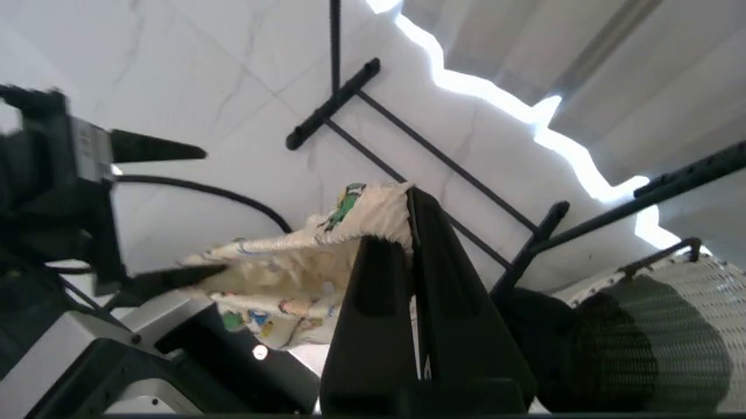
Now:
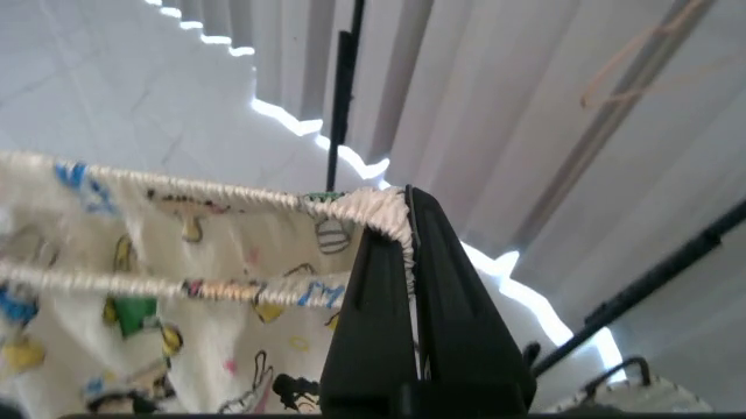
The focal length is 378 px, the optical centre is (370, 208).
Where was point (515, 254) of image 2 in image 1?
[557, 99]
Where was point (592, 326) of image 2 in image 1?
[644, 200]
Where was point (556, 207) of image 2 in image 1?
[622, 42]
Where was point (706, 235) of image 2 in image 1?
out of view
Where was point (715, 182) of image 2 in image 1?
out of view
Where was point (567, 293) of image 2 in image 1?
[611, 145]
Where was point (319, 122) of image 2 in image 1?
out of view
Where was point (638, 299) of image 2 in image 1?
[718, 175]
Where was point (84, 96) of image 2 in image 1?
out of view
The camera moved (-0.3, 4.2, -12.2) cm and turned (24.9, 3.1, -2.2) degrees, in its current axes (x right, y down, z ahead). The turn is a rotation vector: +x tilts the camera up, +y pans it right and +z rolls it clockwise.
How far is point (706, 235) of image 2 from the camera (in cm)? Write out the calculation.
In image 1: out of view, so can't triangulate
Depth by eye ≈ 51.1 cm
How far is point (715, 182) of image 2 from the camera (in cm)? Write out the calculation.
In image 1: out of view, so can't triangulate
Depth by eye ≈ 79.3 cm
